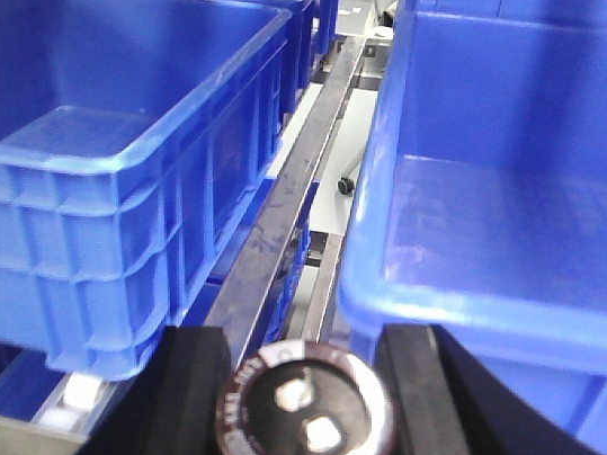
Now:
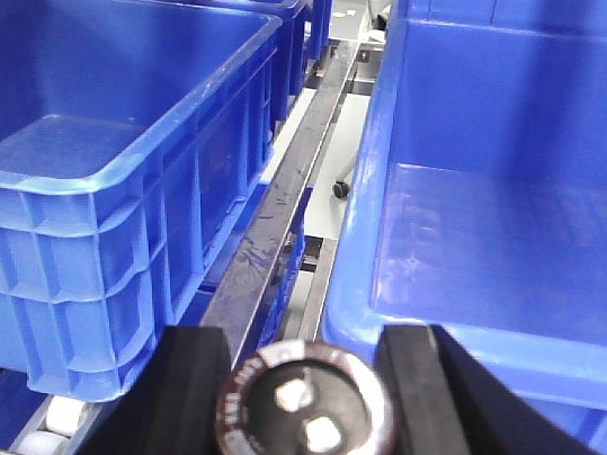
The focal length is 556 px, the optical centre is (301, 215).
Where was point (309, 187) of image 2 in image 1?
[315, 182]
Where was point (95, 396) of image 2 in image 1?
[112, 374]
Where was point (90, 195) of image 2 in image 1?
[113, 175]
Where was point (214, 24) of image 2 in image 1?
[224, 16]
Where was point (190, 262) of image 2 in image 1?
[203, 248]
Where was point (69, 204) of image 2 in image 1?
[92, 184]
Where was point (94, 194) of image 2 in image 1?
[116, 174]
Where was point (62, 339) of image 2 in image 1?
[82, 317]
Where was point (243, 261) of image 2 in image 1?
[254, 248]
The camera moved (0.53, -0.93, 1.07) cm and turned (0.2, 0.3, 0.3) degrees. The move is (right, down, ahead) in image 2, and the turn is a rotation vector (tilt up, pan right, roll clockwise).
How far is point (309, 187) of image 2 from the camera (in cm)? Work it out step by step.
In image 1: (315, 182)
Lens distortion: small
With the camera's turn undone = (315, 182) rotated by (-0.2, -0.3, -0.3) degrees = (312, 184)
Parallax in x = 312 - 309 = 3 px, too small to triangulate
Depth by eye ~ 59.1 cm
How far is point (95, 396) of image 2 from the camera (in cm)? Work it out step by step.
In image 1: (112, 374)
Lens distortion: small
With the camera's turn undone = (112, 374) rotated by (-0.2, -0.3, -0.3) degrees = (109, 377)
Parallax in y = 377 - 396 = -19 px
Pixels from centre = 377 - 215 = 162 px
Depth = (focal length * move down - pixels from centre * move ahead) / parallax = (556 * (-0.93) - 162 * 1.07) / (-19) = (-517.08 - 173.34) / (-19) = -690.42 / (-19) = 36.3 cm
